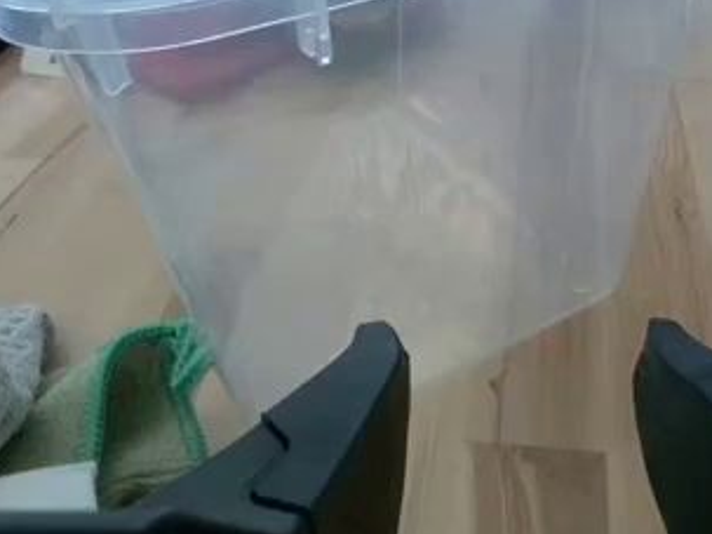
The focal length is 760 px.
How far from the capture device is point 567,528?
0.205 metres

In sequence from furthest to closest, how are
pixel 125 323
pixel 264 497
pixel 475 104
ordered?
1. pixel 125 323
2. pixel 475 104
3. pixel 264 497

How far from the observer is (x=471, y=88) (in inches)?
6.60

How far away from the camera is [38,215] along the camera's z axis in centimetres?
36.1

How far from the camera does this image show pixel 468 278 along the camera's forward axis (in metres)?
0.226

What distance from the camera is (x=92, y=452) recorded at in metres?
0.202

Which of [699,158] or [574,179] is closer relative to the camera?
[574,179]

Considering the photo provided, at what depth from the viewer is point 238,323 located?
0.192 m

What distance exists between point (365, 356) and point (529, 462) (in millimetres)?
146

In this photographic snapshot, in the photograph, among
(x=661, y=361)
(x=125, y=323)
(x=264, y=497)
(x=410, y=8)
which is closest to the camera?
(x=264, y=497)

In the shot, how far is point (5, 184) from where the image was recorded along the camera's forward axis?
1.259ft

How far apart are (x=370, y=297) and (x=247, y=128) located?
75mm

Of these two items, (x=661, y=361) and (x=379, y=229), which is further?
(x=379, y=229)

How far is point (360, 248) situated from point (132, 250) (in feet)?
0.555

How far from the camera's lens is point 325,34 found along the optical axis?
0.134 meters

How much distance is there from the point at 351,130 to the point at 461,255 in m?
0.068

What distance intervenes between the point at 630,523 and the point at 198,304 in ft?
0.422

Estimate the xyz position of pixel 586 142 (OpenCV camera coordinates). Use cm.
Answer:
(6.6, -3.5, 20.9)

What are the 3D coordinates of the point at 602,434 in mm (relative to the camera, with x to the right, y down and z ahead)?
(75, 50, 225)

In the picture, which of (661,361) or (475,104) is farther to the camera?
(475,104)

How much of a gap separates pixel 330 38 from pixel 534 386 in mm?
145

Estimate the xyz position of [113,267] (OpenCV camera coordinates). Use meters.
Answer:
(-0.097, -0.001, 0.325)

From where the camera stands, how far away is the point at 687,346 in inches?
3.56
